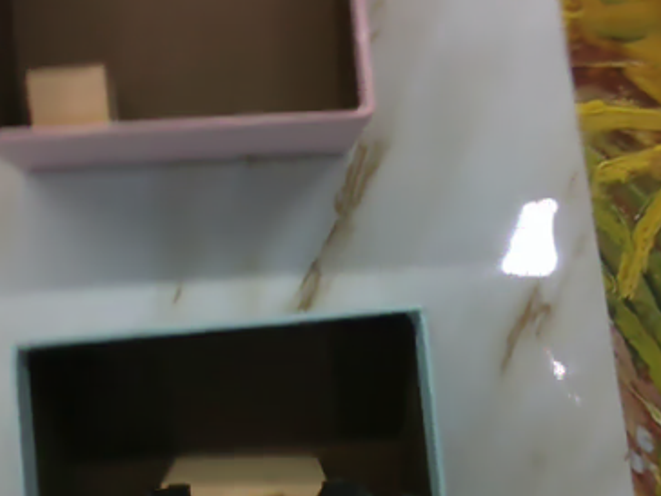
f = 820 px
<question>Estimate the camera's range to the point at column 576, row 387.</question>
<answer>14.2 in</answer>
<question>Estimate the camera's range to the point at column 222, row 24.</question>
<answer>14.1 in</answer>
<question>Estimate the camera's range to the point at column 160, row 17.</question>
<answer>14.0 in</answer>
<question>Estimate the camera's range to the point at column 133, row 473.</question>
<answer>13.3 in</answer>
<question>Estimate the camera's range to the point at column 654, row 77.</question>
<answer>14.8 in</answer>
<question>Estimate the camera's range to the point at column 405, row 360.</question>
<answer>12.9 in</answer>
